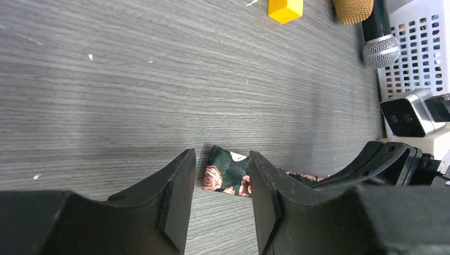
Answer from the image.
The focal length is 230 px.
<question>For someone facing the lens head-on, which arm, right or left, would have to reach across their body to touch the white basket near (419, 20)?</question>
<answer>right</answer>
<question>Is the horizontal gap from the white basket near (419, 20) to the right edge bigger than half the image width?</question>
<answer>no</answer>
